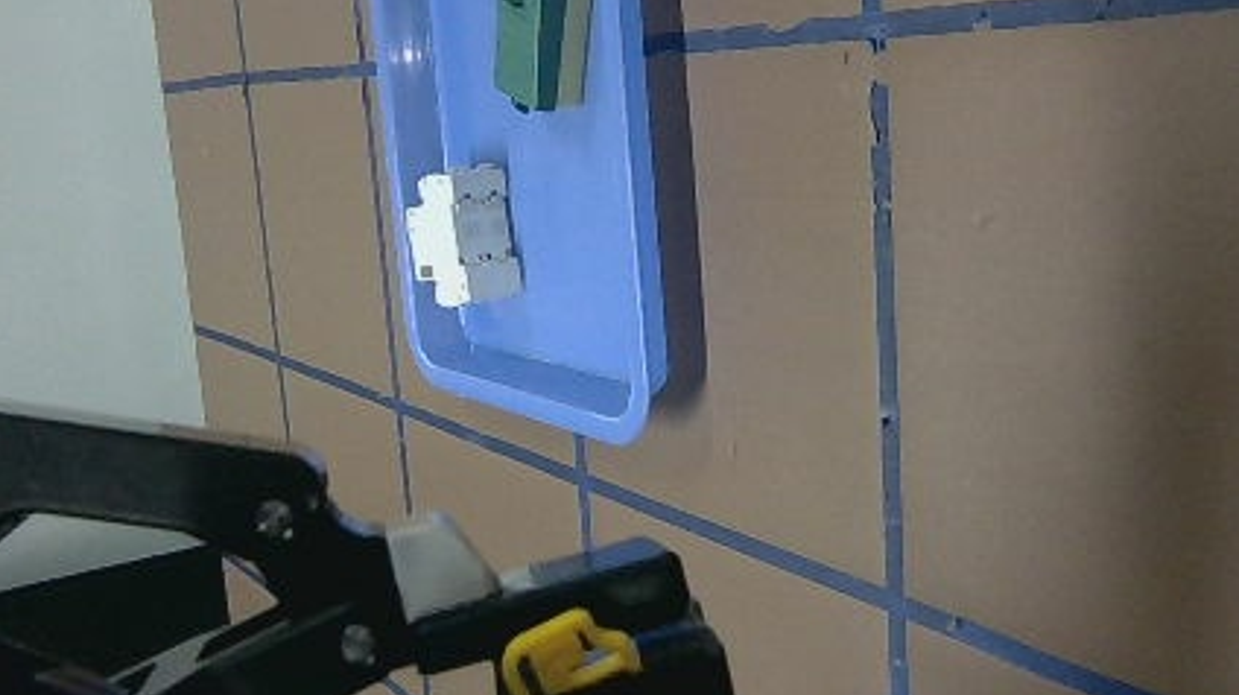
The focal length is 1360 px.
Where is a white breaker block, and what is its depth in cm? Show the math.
Location: (460, 232)
Endpoints: (450, 170), (472, 302)
Size in pixels = sqrt((472 - 450)^2 + (302 - 170)^2) = 134 px
Real size ≈ 7.4 cm
Distance = focal length * real size / size in pixels = 1360 * 7.4 / 134 = 75.1 cm
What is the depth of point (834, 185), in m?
0.54
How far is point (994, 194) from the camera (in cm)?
47.5
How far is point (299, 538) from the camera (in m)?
0.21
